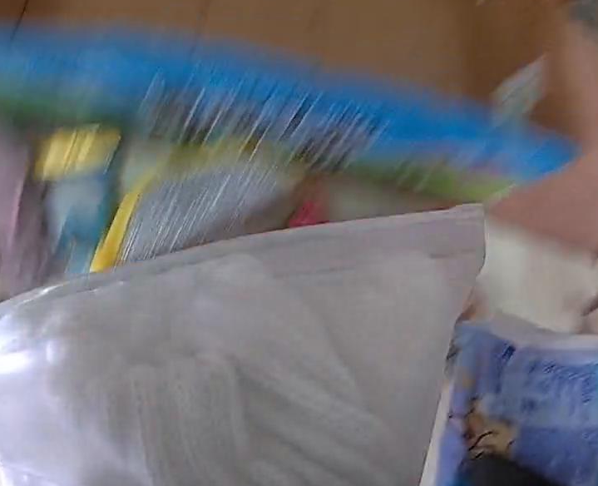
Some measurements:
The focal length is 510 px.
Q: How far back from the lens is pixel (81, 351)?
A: 7 centimetres from the camera.
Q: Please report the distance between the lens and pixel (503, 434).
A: 17 centimetres from the camera.
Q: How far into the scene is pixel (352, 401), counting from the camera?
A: Looks like 9 centimetres.
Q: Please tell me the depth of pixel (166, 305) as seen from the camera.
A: It's 8 centimetres away.
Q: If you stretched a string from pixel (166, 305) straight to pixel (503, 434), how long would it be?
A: Estimated: 15 centimetres.
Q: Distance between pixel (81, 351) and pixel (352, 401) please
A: I get 5 centimetres.
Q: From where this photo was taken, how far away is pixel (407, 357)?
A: It's 9 centimetres away.
